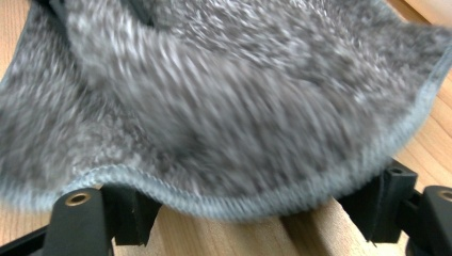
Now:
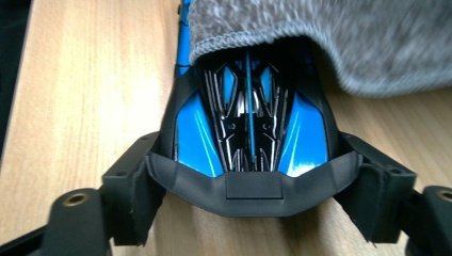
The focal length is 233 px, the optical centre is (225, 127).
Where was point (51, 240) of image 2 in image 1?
on the gripper
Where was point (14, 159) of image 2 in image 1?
out of view
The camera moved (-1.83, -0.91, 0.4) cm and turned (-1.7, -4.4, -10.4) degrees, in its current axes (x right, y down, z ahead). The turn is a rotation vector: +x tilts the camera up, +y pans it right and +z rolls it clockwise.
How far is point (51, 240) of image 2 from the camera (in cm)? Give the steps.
In image 1: it moves with the camera, so can't triangulate
Depth: about 4.7 cm
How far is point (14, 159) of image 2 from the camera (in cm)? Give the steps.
In image 1: out of view, so can't triangulate
Depth: about 10.8 cm
